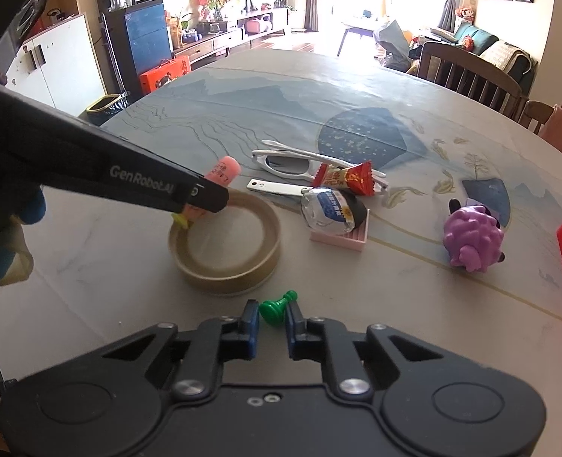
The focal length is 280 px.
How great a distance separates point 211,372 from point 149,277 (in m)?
0.148

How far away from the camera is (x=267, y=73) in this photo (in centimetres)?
43.8

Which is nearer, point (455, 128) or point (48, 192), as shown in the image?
point (48, 192)

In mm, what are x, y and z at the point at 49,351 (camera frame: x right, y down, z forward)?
(-174, 90, 141)

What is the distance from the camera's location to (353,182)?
212 millimetres

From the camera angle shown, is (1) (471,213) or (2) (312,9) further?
(2) (312,9)

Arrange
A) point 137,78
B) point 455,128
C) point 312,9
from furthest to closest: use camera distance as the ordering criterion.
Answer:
point 312,9 > point 137,78 > point 455,128

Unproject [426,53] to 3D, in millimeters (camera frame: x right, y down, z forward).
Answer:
(593, -719, 864)

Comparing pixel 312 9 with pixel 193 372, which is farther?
pixel 312 9

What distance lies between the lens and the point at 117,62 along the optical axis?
1.614m

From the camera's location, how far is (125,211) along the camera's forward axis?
22.8cm

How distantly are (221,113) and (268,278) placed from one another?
248mm

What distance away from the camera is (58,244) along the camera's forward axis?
0.666 feet

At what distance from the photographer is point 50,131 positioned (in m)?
0.054

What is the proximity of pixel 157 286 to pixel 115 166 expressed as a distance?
12.4cm

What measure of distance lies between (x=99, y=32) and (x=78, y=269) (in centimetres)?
229.2

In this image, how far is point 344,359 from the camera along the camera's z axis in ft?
0.224

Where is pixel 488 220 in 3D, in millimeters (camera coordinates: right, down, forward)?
(152, -8, 164)

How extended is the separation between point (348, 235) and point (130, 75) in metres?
2.275

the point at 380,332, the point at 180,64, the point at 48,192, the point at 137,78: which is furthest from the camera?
the point at 180,64

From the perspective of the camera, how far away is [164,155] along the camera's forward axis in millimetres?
280

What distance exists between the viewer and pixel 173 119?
33.4 centimetres

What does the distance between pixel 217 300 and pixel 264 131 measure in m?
0.205
